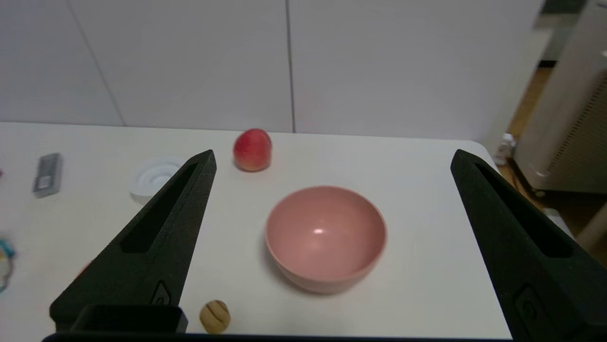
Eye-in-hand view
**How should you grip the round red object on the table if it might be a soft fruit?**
Gently, around its sides

**What's the camera's distance to the point located at (326,237)? In cm, please. A rough figure will do. Leave out the unit.**
44

**Give the depth of the spot at (54,181) relative to the camera. In cm, please. A rough figure will do. Leave out the unit.**
55

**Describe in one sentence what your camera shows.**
Your two black gripper fingers frame a white table with several small items and a piece of rounded tableware on it, in front of a pale panelled wall or partition.

**i need the depth for the spot at (31,130)
In cm, please. A rough figure will do. Leave out the unit.**
71

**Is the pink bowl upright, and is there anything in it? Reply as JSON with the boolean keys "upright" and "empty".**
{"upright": true, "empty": true}

**What's the distance to the point located at (215,316) from the camera position? In cm, please. A rough figure will do. Leave out the unit.**
35

